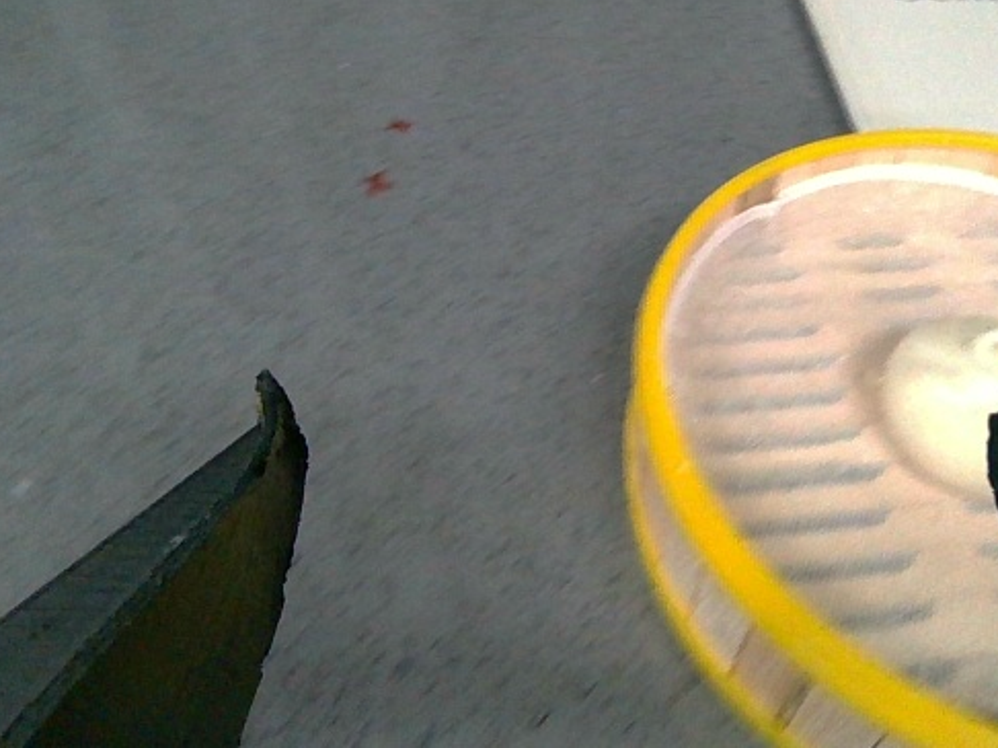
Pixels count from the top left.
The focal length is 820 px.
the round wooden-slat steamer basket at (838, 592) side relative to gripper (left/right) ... right
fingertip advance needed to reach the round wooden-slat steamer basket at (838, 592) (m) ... 0.07
